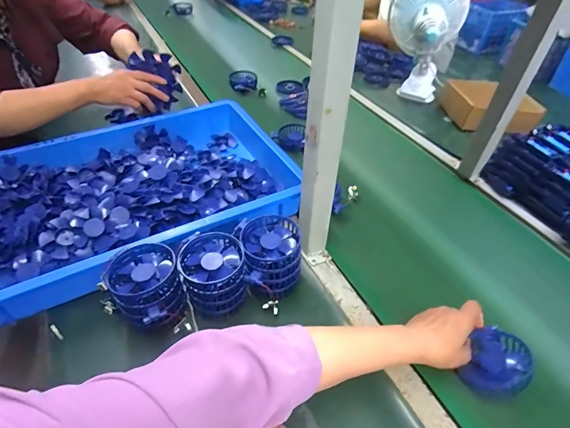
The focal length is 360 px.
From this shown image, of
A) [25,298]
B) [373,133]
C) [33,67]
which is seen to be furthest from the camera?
[33,67]

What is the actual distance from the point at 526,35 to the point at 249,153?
1.803 ft

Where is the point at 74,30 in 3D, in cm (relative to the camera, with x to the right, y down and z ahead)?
(-54.1, -47.0, 91.7)

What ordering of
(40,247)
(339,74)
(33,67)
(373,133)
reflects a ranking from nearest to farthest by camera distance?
(339,74), (40,247), (373,133), (33,67)

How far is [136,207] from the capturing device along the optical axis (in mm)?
597

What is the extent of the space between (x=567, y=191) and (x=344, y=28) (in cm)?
56.6

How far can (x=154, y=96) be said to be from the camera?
0.79m

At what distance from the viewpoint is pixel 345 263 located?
0.75 metres

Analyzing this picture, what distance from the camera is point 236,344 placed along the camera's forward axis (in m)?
0.32

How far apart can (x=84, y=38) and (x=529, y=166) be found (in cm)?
112.5

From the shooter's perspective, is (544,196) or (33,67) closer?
(544,196)

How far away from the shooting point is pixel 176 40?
1471 mm

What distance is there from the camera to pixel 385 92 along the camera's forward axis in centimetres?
114.1

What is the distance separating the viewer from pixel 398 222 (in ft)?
2.38

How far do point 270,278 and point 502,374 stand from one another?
0.32 meters

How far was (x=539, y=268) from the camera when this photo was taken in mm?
618

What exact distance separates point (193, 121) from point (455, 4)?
751mm

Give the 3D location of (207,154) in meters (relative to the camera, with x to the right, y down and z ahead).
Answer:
(-0.176, -0.135, 0.811)

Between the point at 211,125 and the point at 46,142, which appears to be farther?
the point at 211,125

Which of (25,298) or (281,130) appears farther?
(281,130)

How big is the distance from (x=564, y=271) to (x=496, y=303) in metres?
0.12

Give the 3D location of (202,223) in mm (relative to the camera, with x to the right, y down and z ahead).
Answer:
(-129, 15, 560)

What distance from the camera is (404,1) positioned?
3.188 feet
